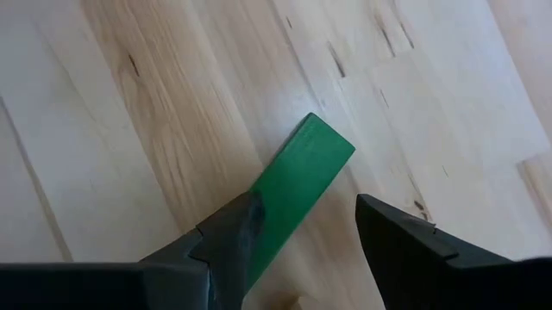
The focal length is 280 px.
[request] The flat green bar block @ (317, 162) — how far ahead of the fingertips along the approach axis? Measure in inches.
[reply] 0.3 inches
